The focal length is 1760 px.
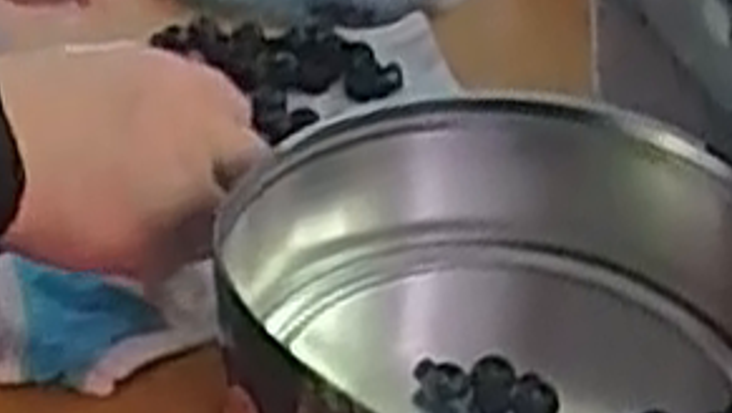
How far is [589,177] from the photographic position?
24.94 inches

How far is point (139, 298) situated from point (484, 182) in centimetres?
13.4

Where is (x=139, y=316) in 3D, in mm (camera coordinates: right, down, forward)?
(-83, 40, 642)

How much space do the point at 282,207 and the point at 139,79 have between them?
7.1cm

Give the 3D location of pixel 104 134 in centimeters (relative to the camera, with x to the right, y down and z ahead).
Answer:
(-9.2, -2.5, 61.6)

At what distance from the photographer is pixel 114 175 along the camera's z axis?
0.623 m

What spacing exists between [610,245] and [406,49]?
0.701 feet

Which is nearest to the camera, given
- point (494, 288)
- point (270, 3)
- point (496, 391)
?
point (496, 391)

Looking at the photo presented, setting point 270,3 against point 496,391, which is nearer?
point 496,391

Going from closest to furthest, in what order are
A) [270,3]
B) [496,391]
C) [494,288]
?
1. [496,391]
2. [494,288]
3. [270,3]

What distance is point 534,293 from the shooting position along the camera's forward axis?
67.1 centimetres

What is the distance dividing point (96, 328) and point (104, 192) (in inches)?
2.21

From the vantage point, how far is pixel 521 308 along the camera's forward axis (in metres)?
0.672

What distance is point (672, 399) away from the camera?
1.986 ft

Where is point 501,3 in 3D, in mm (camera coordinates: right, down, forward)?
(72, -108, 935)

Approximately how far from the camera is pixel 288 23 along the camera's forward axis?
85.8 cm

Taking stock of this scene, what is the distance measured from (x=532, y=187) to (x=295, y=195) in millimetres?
87

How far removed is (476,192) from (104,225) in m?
0.138

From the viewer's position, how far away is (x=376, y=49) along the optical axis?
82.6cm

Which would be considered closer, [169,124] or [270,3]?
[169,124]

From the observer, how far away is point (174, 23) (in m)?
0.842

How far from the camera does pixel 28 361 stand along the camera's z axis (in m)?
0.622

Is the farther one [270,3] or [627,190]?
[270,3]
